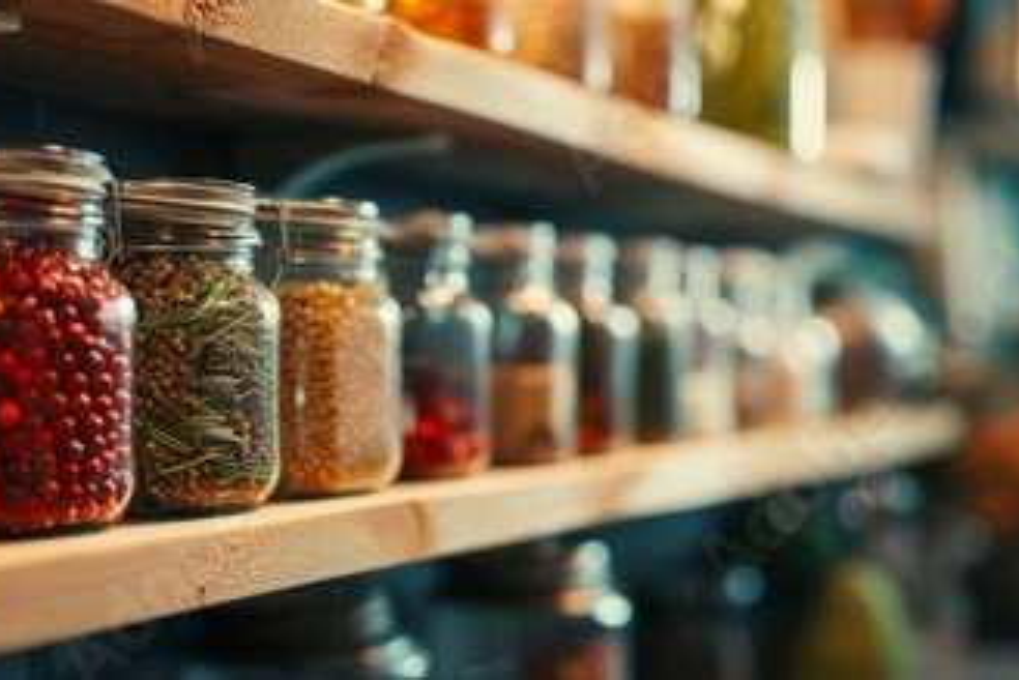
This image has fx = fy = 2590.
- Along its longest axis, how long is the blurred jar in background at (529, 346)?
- It's 11.6 cm long.
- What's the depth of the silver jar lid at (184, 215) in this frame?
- I'd say 96.7 cm.
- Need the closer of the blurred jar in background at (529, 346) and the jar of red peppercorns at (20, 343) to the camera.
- The jar of red peppercorns is nearer.
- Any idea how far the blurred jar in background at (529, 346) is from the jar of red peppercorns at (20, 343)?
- 45.2 cm
